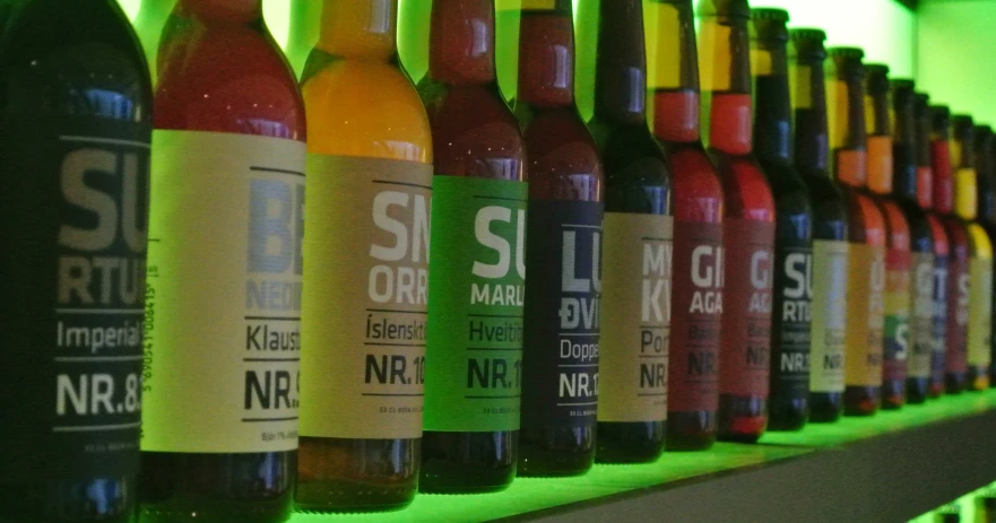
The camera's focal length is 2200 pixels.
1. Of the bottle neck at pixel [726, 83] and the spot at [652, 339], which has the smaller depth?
The spot at [652, 339]
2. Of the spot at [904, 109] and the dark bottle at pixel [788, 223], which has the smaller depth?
The dark bottle at pixel [788, 223]
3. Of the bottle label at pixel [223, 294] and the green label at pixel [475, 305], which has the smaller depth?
The bottle label
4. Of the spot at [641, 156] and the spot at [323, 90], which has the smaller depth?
The spot at [323, 90]
